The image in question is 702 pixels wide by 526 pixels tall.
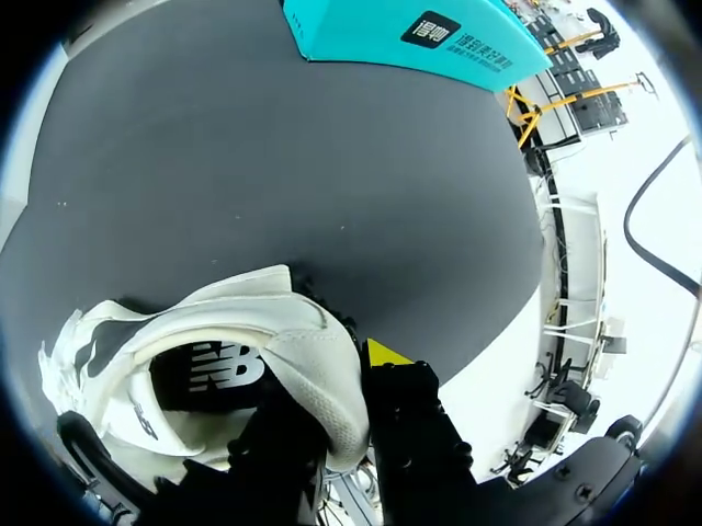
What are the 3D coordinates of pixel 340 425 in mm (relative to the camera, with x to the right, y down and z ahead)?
(-4, 55, 62)

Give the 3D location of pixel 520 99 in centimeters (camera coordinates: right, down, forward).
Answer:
(152.7, -145.4, 130.6)

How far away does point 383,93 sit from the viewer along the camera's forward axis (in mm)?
211

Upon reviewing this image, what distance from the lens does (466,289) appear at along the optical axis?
0.255 metres

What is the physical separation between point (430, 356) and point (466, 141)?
0.280m

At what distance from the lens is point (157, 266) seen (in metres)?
0.136

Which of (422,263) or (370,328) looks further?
(422,263)

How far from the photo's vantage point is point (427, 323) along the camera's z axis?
0.232 m

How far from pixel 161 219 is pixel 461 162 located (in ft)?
1.068

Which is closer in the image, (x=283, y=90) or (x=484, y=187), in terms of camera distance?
(x=283, y=90)

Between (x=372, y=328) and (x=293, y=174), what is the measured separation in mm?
152

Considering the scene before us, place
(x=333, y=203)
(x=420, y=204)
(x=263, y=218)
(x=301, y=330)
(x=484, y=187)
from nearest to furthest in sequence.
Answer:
(x=301, y=330) → (x=263, y=218) → (x=333, y=203) → (x=420, y=204) → (x=484, y=187)

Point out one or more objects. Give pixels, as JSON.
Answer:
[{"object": "dark insole", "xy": [208, 367]}]

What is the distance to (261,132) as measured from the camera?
0.548 ft

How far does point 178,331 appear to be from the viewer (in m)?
0.076

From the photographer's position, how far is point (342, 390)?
0.069 meters

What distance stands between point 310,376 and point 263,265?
12.3 centimetres

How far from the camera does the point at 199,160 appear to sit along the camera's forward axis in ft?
0.485
